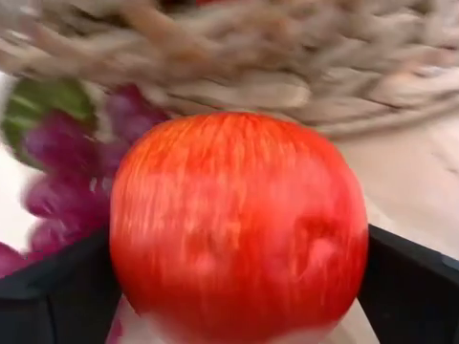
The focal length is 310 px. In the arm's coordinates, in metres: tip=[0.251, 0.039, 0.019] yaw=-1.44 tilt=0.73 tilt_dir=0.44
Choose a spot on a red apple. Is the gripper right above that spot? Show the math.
Red apple: at (240, 219)
Spot straight below the gripper: (238, 226)
Error right in the picture ≈ 0.008 m
Error up in the picture ≈ -0.006 m (as if seen from straight overhead; perspective puts the point's pixel above the landing spot)
Picture right, in the arm's axes = (cos(yaw), sin(yaw)) = (cos(-1.44), sin(-1.44)) = (0.130, -0.991)
Picture up, in the arm's axes = (-sin(yaw), cos(yaw)) = (0.991, 0.130)
Move = error right × picture right + error up × picture up = 0.008 × (0.130, -0.991) + (-0.006) × (0.991, 0.130) = (-0.005, -0.009) m
Target = tip + move = (0.251, 0.039) + (-0.005, -0.009) = (0.246, 0.030) m
Distance to move = √((-0.005)² + (-0.009)²) = 0.010 m
Lined up (within 0.02 m)? 0.010 < 0.02, so yes
